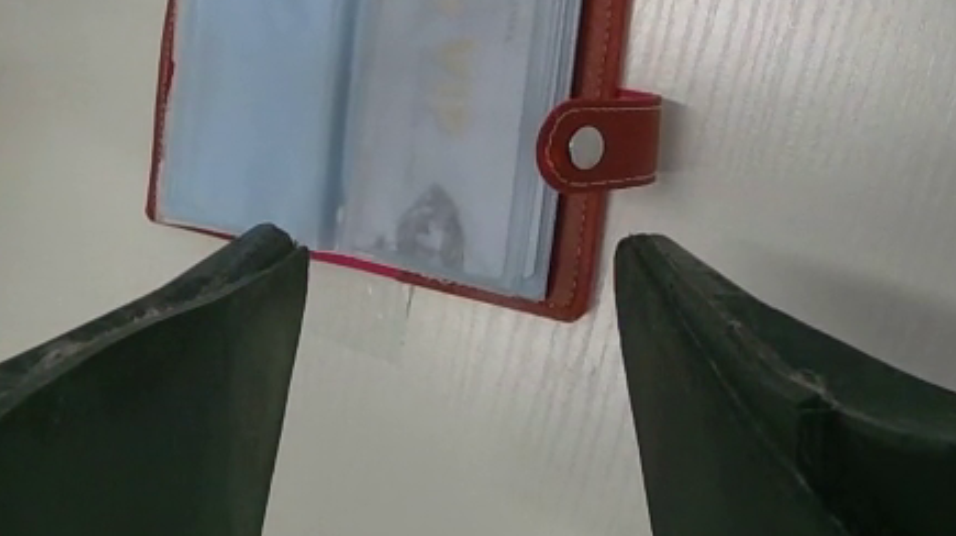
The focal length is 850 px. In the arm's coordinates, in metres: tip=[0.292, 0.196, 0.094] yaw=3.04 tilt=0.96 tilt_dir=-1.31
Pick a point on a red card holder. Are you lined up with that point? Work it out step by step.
Red card holder: at (379, 113)
Going straight down, the gripper lands at: (625, 221)
Gap right in the picture ≈ -0.070 m
Gap up in the picture ≈ 0.029 m
Picture right, in the arm's axes = (cos(yaw), sin(yaw)) = (cos(3.04), sin(3.04)) = (-0.995, 0.101)
Picture up, in the arm's axes = (-sin(yaw), cos(yaw)) = (-0.101, -0.995)
Move = gap right × picture right + gap up × picture up = -0.070 × (-0.995, 0.101) + 0.029 × (-0.101, -0.995) = (0.067, -0.036) m
New position = tip + move = (0.292, 0.196) + (0.067, -0.036) = (0.359, 0.160) m
Length of the move = √(0.067² + (-0.036)²) = 0.076 m
Lined up (within 0.02 m)? 0.076 ≥ 0.02, so no
